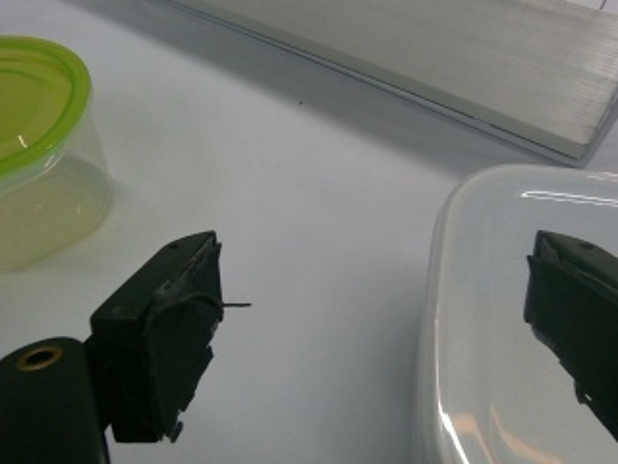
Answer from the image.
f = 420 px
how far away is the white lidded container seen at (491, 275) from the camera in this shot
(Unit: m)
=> It's 0.185 meters away.
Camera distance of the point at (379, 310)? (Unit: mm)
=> The depth is 179 millimeters.
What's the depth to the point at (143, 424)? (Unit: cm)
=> The camera is 6.4 centimeters from the point at (143, 424).
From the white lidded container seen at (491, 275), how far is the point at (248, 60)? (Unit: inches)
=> It's about 8.6 inches.
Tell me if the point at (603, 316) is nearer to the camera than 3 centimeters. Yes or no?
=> no
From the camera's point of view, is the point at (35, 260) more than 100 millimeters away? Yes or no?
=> yes
